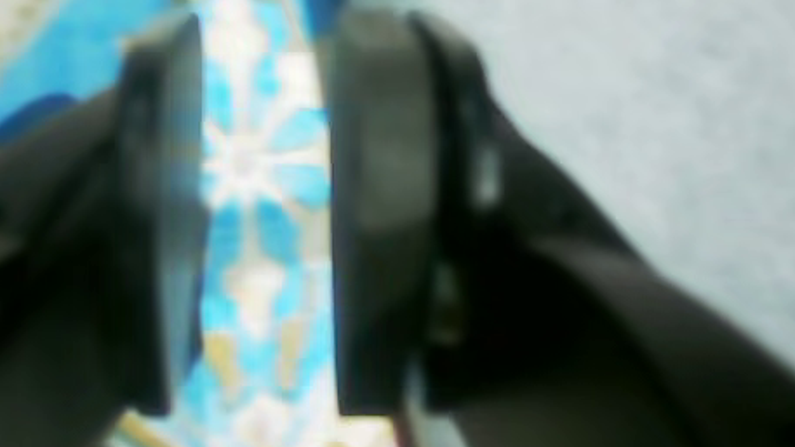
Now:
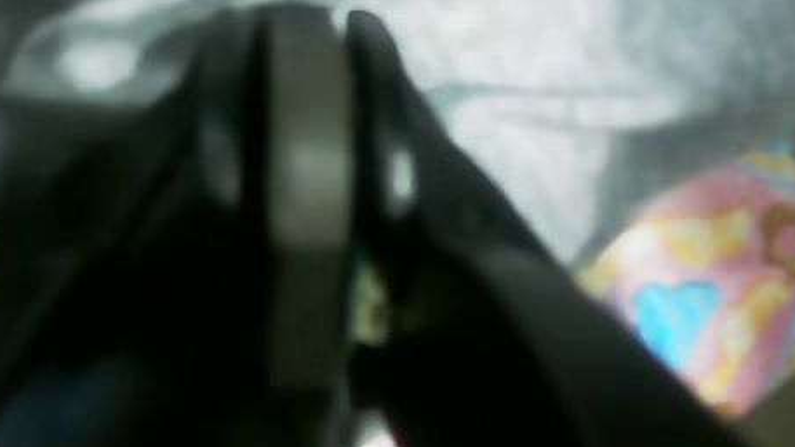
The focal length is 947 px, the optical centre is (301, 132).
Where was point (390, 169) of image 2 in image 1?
on the gripper
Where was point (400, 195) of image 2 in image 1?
on the gripper
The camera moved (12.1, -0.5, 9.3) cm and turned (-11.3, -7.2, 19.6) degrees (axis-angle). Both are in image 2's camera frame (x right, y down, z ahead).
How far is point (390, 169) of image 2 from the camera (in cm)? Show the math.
Same point in image 1: it moves with the camera, so can't triangulate
Depth by eye ~ 9.0 cm
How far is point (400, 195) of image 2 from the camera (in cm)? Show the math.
Same point in image 1: it moves with the camera, so can't triangulate
Depth by eye ~ 8.8 cm
